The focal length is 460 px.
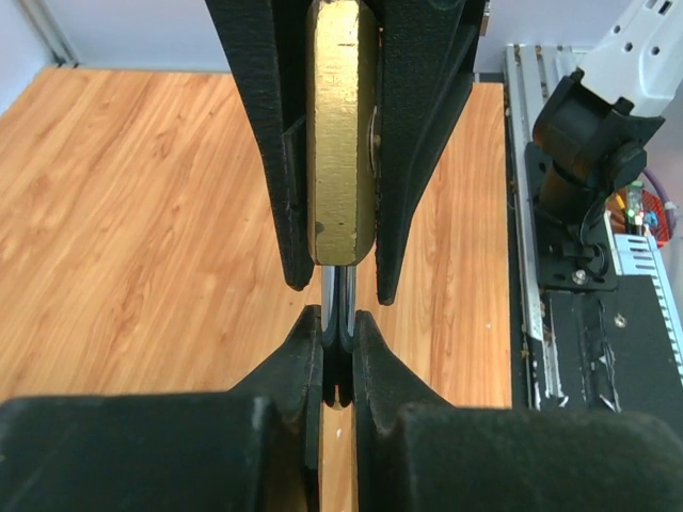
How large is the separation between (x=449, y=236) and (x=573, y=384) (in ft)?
0.591

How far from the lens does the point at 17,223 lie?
0.536 metres

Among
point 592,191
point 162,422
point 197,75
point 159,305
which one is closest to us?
point 162,422

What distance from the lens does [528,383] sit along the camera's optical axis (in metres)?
0.386

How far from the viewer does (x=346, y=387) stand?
0.373 ft

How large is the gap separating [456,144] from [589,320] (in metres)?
0.256

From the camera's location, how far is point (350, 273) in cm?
10.5

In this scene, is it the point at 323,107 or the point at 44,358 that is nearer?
the point at 323,107

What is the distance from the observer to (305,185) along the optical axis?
0.391 ft

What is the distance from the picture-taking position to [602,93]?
35.6 cm

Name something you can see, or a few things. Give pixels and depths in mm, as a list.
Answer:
- brass padlock (342, 128): 90 mm

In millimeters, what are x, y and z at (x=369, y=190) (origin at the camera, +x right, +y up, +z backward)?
(6, 15, -103)

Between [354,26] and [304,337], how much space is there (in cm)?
6.8

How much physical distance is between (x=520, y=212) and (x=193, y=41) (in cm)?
57.7

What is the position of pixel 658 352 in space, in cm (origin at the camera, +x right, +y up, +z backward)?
(27.0, -8.2, -38.7)

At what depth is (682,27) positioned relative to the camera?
1.024ft

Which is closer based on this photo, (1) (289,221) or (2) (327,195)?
(2) (327,195)

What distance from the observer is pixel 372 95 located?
100mm
